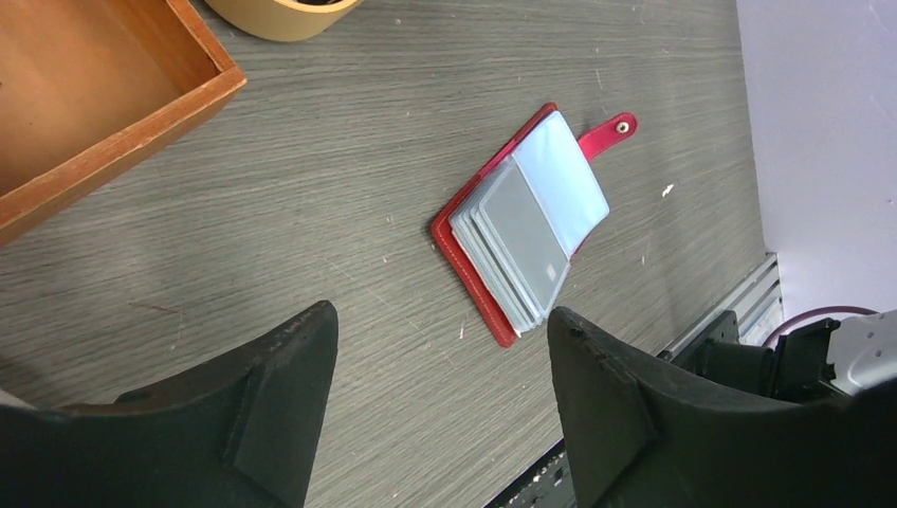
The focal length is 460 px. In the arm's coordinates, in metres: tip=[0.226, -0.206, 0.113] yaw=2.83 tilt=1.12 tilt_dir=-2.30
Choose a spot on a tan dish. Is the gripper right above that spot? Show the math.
Tan dish: pixel (304, 23)
Where the gripper would land: (313, 307)
Offset right in the image ≈ -0.024 m
Offset up in the image ≈ 0.120 m
Image right, in the arm's axes = (cos(yaw), sin(yaw)) = (cos(2.83), sin(2.83)) = (-0.952, 0.307)
Image up, in the arm's axes = (-sin(yaw), cos(yaw)) = (-0.307, -0.952)
Move = offset right * image right + offset up * image up = -0.024 * (-0.952, 0.307) + 0.120 * (-0.307, -0.952) = (-0.014, -0.122) m
Target = tip + move = (0.226, -0.206) + (-0.014, -0.122) = (0.212, -0.328) m
Distance to move = sqrt((-0.014)^2 + (-0.122)^2) = 0.123 m
Lined up (within 0.02 m)? 0.123 >= 0.02, so no
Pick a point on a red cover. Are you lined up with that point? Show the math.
Red cover: pixel (608, 132)
Where the gripper would land: (313, 307)
Offset right in the image ≈ 0.232 m
Offset up in the image ≈ 0.138 m
Image right, in the arm's axes = (cos(yaw), sin(yaw)) = (cos(2.83), sin(2.83)) = (-0.952, 0.307)
Image up, in the arm's axes = (-sin(yaw), cos(yaw)) = (-0.307, -0.952)
Move = offset right * image right + offset up * image up = 0.232 * (-0.952, 0.307) + 0.138 * (-0.307, -0.952) = (-0.263, -0.060) m
Target = tip + move = (0.226, -0.206) + (-0.263, -0.060) = (-0.037, -0.266) m
Distance to move = sqrt((-0.263)^2 + (-0.060)^2) = 0.270 m
Lined up (within 0.02 m)? 0.270 >= 0.02, so no
